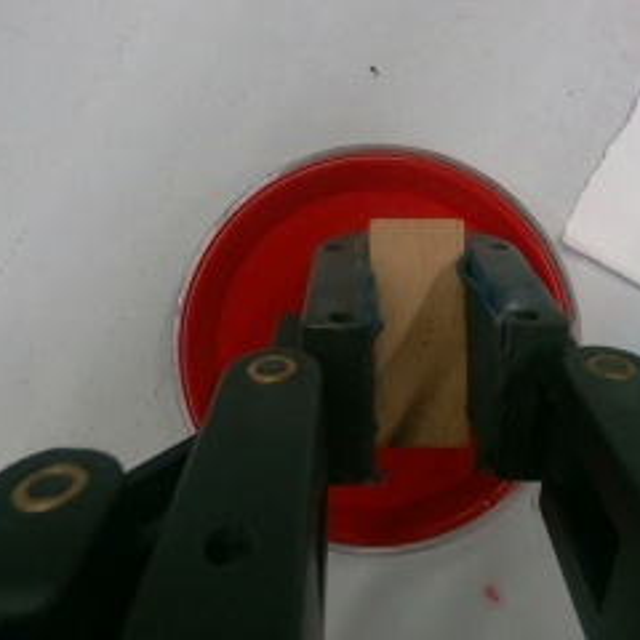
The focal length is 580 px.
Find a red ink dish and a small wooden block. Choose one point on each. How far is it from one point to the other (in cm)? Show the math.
Red ink dish: pixel (316, 204), depth ~ 11.5 cm
Small wooden block: pixel (414, 246), depth ~ 9.7 cm
Offset across the image ~ 2.1 cm
Depth offset = 11.5 - 9.7 = 1.8 cm
Total distance = sqrt(offset across the image**2 + depth offset**2) = sqrt(2.1**2 + 1.8**2) = 2.8 cm
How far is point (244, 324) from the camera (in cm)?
11.4
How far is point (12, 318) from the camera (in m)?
0.13
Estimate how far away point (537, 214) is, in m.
0.12
